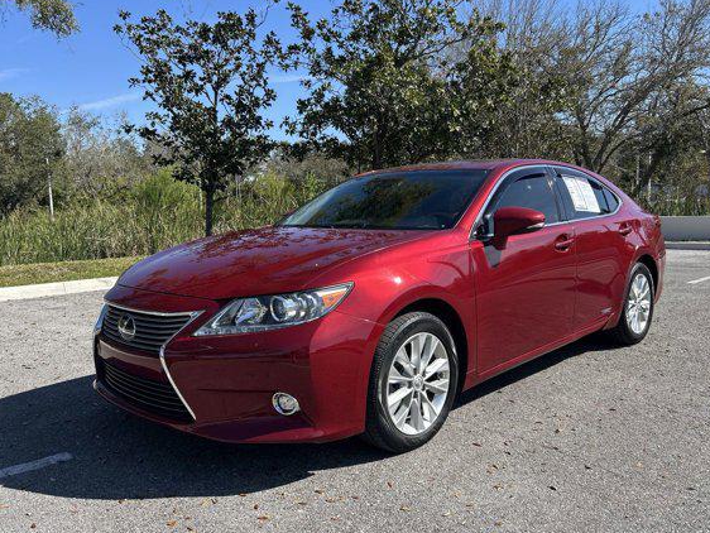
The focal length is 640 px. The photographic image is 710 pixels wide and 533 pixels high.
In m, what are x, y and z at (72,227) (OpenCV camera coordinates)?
(-5.56, -0.76, 12.69)

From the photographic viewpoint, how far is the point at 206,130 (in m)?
11.4

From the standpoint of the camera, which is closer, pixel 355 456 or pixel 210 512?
pixel 210 512

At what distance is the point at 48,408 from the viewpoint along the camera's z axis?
4240mm

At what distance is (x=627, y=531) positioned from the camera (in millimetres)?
2629

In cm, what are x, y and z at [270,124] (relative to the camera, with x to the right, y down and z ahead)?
(-157, -266, 1203)

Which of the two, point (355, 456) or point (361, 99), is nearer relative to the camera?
point (355, 456)

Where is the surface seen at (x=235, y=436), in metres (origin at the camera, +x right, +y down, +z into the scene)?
(-0.56, 0.80, 3.01)

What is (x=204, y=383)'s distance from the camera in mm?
3029

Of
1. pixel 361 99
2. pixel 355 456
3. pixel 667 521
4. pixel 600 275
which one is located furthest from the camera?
pixel 361 99

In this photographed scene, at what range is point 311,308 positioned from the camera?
302cm

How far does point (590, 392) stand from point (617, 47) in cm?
2069

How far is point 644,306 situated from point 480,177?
2463mm

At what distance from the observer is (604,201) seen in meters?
5.30

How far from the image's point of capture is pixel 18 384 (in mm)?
4787

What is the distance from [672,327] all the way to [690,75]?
62.2 feet

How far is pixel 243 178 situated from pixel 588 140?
14.1 m

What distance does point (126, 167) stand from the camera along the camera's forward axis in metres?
46.2

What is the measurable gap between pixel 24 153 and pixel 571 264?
39447mm

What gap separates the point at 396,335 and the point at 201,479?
1199 mm

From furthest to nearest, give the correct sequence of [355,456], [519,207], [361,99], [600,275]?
[361,99] → [600,275] → [519,207] → [355,456]

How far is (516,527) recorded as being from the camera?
2.68m

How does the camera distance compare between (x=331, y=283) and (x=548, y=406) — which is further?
(x=548, y=406)
